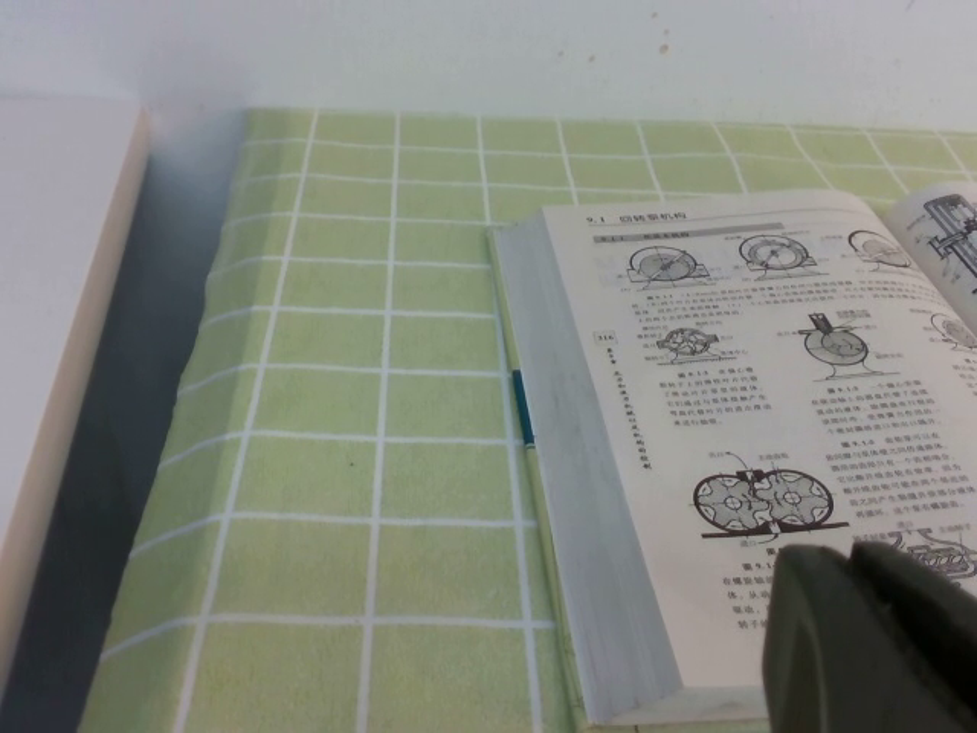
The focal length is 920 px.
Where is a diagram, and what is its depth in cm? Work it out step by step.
Position in the image: (657, 266)
Edges: (629, 267), (702, 267)
Size in pixels = 702 − 629 = 73 px
Real size ≈ 3.3 cm
Distance from the camera = focal length × real size ÷ size in pixels = 920 × 3.3 ÷ 73 = 41.6 cm
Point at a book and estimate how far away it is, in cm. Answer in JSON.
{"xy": [744, 370], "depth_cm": 36.0}
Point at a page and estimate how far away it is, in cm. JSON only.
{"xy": [935, 222], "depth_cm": 45.4}
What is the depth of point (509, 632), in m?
0.286
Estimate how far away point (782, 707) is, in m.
0.107
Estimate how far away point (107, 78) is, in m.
0.560
